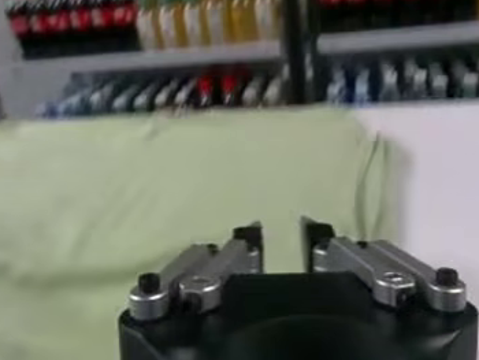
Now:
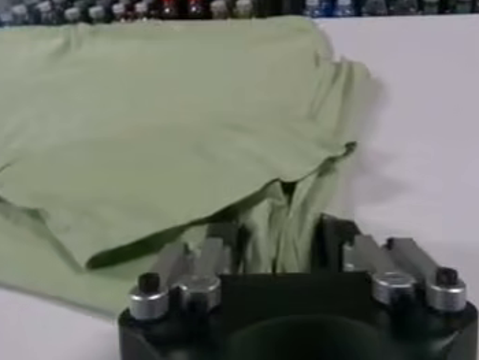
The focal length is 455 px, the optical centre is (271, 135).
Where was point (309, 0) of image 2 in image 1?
[331, 88]
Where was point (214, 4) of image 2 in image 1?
[246, 93]
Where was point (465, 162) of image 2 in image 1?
[465, 203]
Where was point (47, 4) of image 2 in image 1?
[98, 95]
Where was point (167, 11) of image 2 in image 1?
[205, 99]
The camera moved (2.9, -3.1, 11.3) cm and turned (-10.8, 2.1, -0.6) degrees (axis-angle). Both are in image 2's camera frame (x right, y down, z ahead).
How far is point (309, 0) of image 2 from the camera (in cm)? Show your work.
In image 1: (331, 88)
Lens distortion: small
With the camera's turn undone = (331, 88) rotated by (10.8, -2.1, 0.6) degrees = (317, -1)
Disparity in x = 317 − 309 = 8 px, too small to triangulate
Depth ≈ 121.8 cm
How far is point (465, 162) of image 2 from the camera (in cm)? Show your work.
In image 1: (465, 203)
Lens distortion: small
With the camera's turn undone = (465, 203) rotated by (10.8, -2.1, 0.6) degrees = (443, 118)
Disparity in y = 118 − 162 = -44 px
Pixels from centre = 118 − 135 = -17 px
Depth = (focal length × move down − pixels from centre × move ahead) / disparity = (455 × (-3.1) − (-17) × 11.3) / (-44) = (-1410.5 − (-192.1)) / (-44) = -1218.4 / (-44) = 27.7 cm
